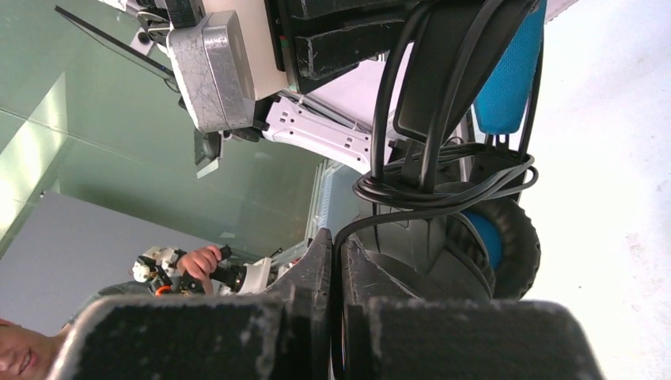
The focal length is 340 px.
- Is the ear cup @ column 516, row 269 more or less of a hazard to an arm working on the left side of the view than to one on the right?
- Less.
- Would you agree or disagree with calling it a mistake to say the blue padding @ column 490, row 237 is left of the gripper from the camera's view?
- Agree.
